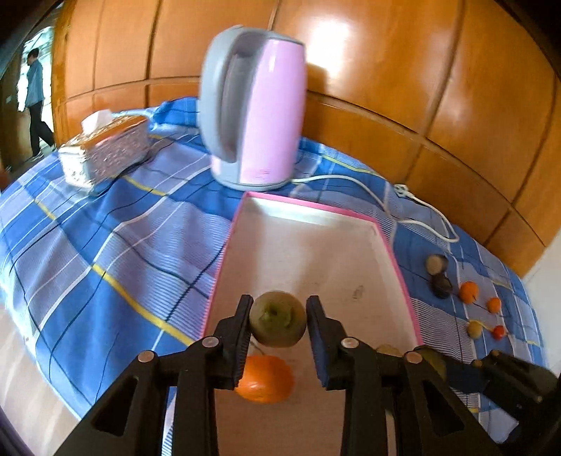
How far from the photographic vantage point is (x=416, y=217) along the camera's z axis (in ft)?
1.266

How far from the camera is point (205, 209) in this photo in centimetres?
27.4

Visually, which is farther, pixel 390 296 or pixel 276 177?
pixel 276 177

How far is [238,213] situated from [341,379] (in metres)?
0.204

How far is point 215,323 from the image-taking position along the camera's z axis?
15.5cm

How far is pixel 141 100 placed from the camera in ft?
1.546

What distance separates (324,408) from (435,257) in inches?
11.11

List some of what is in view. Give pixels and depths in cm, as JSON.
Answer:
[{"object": "pink kettle", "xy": [259, 108], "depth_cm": 23.5}, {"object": "orange", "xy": [265, 378], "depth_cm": 11.3}, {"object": "brownish-green kiwi", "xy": [277, 319], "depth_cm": 9.4}, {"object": "pink-rimmed box", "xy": [362, 263], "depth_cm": 25.5}, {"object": "tissue box", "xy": [105, 150], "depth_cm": 24.3}]

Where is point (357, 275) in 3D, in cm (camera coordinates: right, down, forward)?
(9.2, 3.7, 23.9)

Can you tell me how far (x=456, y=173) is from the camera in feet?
1.236

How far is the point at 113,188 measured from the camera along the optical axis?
273 mm

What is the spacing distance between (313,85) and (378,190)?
27.6cm

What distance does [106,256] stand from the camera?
18.0 centimetres

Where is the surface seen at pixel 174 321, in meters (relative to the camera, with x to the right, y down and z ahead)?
(-0.087, 0.065, 0.157)

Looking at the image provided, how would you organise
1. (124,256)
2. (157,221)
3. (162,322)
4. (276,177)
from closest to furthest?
(162,322) → (124,256) → (157,221) → (276,177)

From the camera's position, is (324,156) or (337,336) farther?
(324,156)

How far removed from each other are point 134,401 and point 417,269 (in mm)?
357

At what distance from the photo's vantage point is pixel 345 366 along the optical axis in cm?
6.8
